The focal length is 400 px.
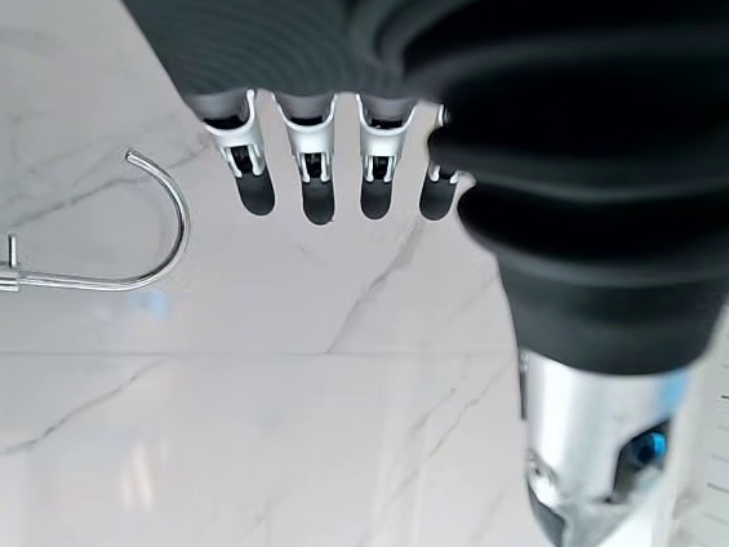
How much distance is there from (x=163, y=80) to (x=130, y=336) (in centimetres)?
46.3

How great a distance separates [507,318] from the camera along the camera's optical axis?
126.9cm

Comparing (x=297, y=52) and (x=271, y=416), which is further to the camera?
(x=271, y=416)

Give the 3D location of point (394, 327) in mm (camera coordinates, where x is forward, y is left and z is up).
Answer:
(1037, -77, -140)

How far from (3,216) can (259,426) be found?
57.4cm

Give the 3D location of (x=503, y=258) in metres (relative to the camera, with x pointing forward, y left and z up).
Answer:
(0.070, -0.024, 0.003)

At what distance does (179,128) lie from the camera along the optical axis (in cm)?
77.1

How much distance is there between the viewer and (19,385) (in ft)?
2.146

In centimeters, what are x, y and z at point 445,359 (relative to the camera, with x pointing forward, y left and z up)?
(114.0, -23.3, -24.7)

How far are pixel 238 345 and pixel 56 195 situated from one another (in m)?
0.394

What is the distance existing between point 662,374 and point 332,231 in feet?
2.875

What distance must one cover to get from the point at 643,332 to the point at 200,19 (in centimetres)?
8.7

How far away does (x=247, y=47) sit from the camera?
74 millimetres

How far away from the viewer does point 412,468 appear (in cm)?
109.5

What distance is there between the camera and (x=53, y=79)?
673 millimetres

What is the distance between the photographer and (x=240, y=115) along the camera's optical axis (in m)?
0.125

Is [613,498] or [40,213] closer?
[613,498]

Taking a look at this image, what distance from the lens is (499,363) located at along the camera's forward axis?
126.4cm

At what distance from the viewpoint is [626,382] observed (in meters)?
0.068

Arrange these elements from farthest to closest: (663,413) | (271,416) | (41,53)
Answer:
(271,416), (41,53), (663,413)

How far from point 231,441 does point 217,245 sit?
40.3 cm

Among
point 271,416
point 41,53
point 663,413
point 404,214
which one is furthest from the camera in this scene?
point 404,214
